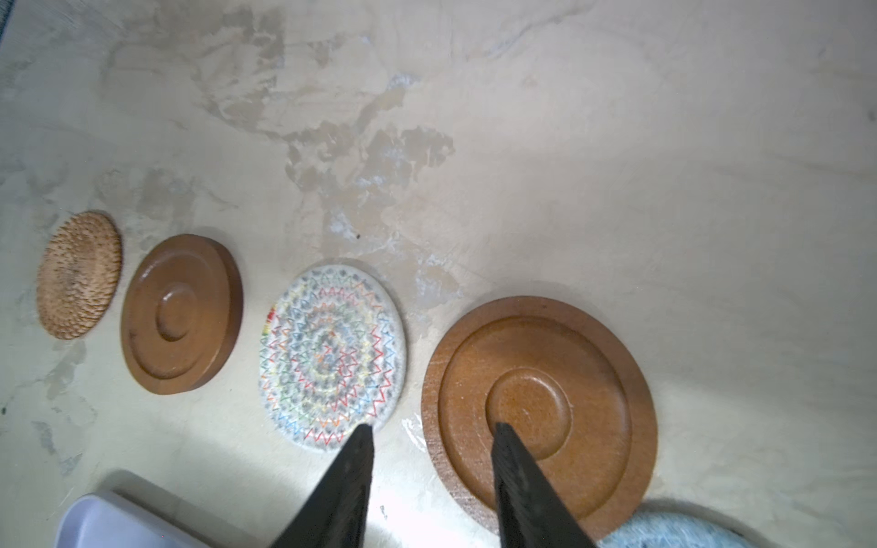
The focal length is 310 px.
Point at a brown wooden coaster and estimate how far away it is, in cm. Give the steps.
Position in the image: (528, 366)
Edges: (421, 407), (656, 424)
Size in pixels = √((656 − 421)² + (424 − 407)²) = 236 px
Actual size ≈ 11.1 cm
Distance from the camera = focal length × actual size / size in pixels = 310 × 11.1 / 236 = 14.6 cm
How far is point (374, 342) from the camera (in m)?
0.185
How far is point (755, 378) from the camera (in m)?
0.139
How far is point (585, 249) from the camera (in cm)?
16.6
